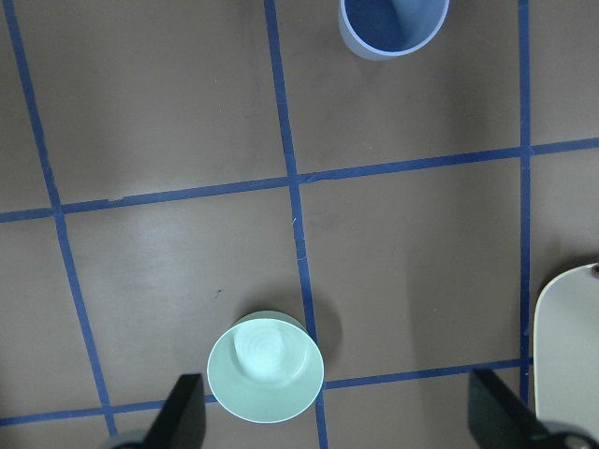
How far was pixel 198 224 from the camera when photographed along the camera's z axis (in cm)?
44.7

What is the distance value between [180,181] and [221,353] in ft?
0.60

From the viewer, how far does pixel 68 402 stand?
49.6 cm

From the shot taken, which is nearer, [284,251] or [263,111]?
[263,111]

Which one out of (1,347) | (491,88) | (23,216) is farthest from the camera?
(1,347)

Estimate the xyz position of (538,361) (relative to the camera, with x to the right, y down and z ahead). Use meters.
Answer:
(0.262, 0.152, 0.480)

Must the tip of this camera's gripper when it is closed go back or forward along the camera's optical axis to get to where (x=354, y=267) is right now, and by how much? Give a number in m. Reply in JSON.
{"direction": "forward", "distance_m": 0.299}

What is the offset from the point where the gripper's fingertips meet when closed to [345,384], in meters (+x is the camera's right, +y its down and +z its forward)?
(0.038, 0.124, 0.332)

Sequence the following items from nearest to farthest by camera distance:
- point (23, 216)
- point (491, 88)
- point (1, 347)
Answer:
1. point (491, 88)
2. point (23, 216)
3. point (1, 347)

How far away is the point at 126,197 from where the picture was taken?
17.36 inches

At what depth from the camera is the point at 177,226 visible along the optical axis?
1.470 feet

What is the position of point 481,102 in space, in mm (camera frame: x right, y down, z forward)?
(174, -118, 421)

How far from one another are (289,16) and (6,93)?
0.28m

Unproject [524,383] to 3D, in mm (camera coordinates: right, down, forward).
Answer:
(254, 181, 493)

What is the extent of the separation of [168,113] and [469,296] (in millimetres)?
363

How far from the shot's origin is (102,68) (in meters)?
0.41

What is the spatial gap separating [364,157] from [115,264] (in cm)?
28.1

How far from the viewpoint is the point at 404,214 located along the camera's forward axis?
0.45m

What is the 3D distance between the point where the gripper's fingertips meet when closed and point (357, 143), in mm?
305

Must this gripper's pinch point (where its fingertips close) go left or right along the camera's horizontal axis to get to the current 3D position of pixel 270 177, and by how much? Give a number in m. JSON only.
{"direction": "left", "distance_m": 0.043}

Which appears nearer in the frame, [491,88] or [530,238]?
[491,88]

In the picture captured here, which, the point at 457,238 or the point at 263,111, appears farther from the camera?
the point at 457,238

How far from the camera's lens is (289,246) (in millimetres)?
454

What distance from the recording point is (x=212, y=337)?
477mm

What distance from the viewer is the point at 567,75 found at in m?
0.41

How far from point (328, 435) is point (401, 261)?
0.741ft

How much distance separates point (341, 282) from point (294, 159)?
0.458 feet
